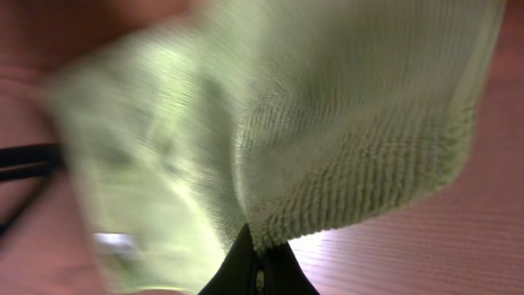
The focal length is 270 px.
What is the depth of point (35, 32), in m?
0.224
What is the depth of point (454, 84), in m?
0.150
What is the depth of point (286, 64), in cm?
17.3
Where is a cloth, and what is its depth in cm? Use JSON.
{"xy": [277, 115], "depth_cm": 18.4}
